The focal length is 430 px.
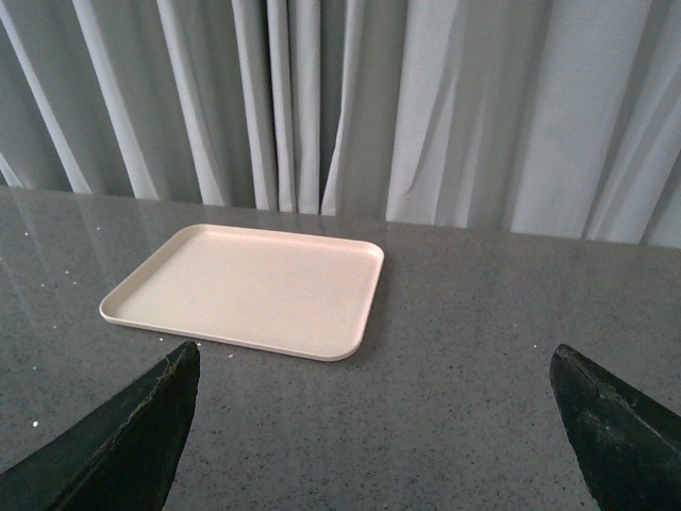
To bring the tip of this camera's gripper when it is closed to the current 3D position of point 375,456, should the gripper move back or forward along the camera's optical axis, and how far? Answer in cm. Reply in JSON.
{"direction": "forward", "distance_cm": 23.3}

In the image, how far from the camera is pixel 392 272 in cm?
55.8

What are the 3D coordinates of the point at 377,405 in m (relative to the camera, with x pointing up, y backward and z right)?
(-0.129, -0.376, 0.032)

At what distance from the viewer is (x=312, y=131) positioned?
0.624 m

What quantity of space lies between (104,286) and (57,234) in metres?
0.201

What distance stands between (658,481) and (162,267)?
583mm

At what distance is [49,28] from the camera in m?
0.654

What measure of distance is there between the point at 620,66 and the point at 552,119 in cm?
8.6

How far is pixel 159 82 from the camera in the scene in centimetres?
66.8

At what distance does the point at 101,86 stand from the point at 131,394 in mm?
737

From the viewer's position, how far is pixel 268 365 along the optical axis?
16.45 inches

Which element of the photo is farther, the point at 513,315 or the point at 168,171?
the point at 168,171

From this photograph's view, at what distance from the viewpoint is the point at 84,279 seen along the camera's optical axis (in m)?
0.549

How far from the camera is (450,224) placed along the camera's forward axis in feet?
2.190

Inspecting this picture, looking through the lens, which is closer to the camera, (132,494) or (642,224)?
(132,494)

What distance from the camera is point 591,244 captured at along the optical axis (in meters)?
0.618

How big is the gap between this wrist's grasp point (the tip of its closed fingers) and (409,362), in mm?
333

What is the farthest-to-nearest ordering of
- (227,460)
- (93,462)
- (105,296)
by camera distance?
(105,296)
(227,460)
(93,462)

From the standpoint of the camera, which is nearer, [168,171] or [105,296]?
[105,296]

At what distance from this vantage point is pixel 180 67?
603 millimetres

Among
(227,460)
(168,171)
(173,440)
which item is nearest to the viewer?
(173,440)

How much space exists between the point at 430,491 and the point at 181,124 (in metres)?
0.642

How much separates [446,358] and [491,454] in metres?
0.107

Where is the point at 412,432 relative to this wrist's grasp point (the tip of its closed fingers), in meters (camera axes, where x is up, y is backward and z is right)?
(-0.121, -0.251, 0.052)

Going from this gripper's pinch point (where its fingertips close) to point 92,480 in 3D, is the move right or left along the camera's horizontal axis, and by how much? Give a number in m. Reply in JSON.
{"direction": "left", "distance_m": 0.045}

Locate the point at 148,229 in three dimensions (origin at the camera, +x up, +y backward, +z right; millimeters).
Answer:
(49, -669, -305)

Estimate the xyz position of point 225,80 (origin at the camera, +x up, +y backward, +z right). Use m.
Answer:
(0.274, -0.641, -0.176)
